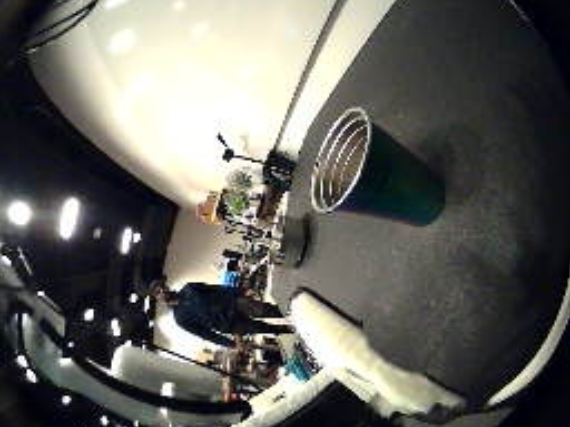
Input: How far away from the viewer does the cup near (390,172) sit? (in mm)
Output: I'd estimate 107 millimeters.
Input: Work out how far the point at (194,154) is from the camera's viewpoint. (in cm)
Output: Depth: 155.0 centimeters.
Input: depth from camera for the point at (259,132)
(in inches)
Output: Roughly 42.6 inches.
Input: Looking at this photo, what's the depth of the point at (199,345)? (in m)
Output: I'd say 4.463 meters.
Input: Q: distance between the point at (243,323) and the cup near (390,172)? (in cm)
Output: I'd say 166.3 centimeters.
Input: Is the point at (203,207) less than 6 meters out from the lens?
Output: Yep.
